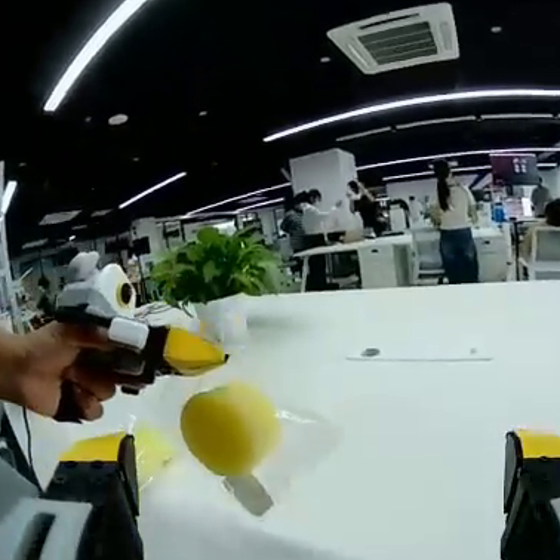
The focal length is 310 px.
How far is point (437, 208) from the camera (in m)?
2.608
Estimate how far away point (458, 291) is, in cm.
101.9
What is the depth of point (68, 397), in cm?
20.7
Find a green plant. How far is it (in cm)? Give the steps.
Position in the image: (218, 265)
Opposite edges: (208, 227), (220, 299)
Span in the image = sqrt((220 - 208)^2 + (299 - 227)^2) = 73 px
Real span: about 19.7 cm
Distance from the camera = focal length * real span / span in the image = 310 * 19.7 / 73 = 83.7 cm
